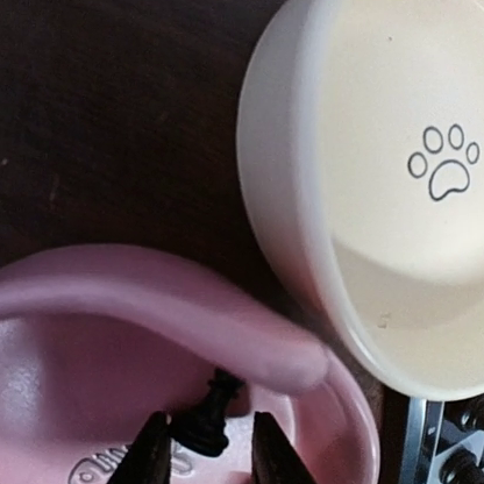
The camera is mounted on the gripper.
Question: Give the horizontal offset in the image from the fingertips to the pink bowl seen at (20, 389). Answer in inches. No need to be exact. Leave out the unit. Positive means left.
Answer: 2

